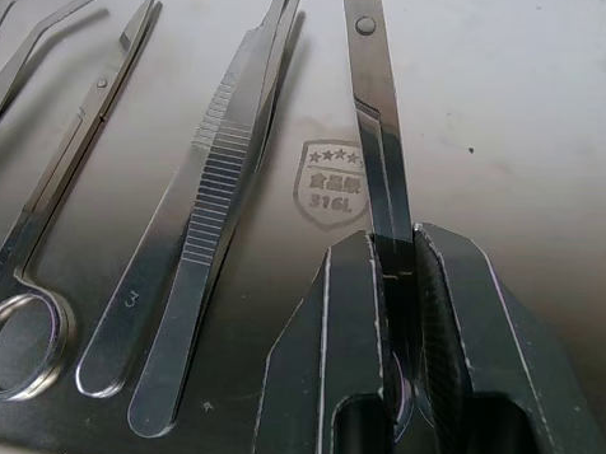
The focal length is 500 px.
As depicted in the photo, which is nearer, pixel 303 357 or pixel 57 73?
pixel 303 357

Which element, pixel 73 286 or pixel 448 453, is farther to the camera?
pixel 73 286

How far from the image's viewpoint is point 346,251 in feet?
0.290

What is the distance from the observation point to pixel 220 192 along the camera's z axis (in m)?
0.128

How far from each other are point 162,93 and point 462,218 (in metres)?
0.091

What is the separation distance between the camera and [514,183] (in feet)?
0.389

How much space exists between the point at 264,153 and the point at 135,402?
2.60 inches

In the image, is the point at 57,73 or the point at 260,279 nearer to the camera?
the point at 260,279

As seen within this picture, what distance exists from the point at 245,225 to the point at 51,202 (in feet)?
0.176

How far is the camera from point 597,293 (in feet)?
0.344

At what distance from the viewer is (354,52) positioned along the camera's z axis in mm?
112

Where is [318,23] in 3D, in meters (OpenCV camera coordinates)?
(0.005, -0.061, 0.147)

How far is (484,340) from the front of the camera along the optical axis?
0.063 m

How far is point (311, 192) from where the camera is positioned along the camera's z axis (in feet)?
0.413

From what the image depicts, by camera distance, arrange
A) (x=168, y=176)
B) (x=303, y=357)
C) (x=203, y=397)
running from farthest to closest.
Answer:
1. (x=168, y=176)
2. (x=203, y=397)
3. (x=303, y=357)

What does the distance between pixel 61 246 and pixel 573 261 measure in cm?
12.4

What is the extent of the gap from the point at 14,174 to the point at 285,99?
77 mm

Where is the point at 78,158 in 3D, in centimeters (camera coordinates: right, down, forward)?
(-6.1, -1.9, 14.0)

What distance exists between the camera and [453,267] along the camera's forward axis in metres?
0.077

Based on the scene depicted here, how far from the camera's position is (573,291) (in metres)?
0.106

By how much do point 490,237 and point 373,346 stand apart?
62 mm

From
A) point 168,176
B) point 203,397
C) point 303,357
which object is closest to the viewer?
point 303,357

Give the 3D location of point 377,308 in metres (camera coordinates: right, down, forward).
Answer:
(0.010, 0.011, 0.069)
